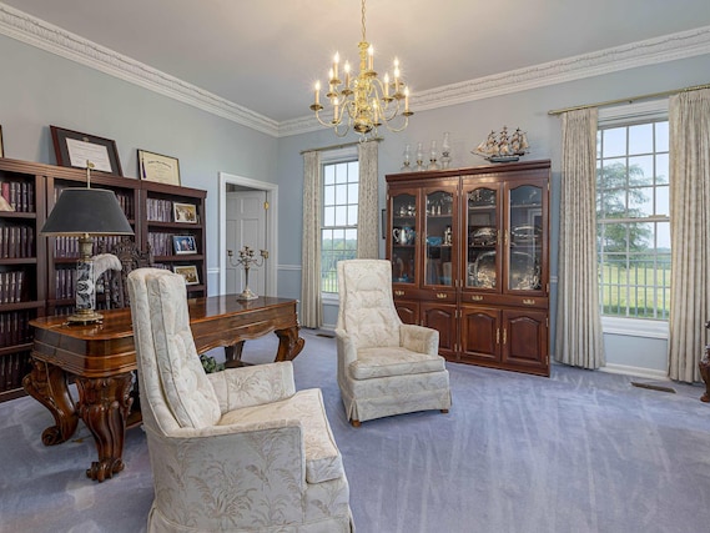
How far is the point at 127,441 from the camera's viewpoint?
8.21 feet

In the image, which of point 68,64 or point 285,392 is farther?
point 68,64

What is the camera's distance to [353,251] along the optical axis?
5.57 m

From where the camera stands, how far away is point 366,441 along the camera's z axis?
8.30 ft

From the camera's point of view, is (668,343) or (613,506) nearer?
(613,506)

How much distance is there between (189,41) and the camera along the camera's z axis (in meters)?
3.71

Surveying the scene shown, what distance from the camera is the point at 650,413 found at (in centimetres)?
292

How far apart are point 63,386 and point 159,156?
9.29 feet

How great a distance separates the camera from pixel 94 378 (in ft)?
6.51

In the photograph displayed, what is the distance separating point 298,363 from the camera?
13.6 ft

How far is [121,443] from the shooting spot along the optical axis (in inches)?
84.5

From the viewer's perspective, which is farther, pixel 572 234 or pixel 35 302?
pixel 572 234

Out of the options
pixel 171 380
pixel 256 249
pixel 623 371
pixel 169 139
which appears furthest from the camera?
pixel 256 249

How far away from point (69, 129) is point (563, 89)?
15.7 feet

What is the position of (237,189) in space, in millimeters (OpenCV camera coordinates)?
(-1952, -1292, 6809)

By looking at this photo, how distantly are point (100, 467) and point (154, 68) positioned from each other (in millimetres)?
3878

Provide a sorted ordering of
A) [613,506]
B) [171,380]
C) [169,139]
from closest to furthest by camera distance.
[171,380], [613,506], [169,139]

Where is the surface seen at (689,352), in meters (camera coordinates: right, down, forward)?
(2.89, 0.74, 3.50)

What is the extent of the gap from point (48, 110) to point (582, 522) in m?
4.79

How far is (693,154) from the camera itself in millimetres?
3474

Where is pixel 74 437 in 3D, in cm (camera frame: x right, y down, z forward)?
(-174, 106, 254)

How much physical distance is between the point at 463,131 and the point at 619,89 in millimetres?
1515

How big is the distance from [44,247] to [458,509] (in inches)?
138
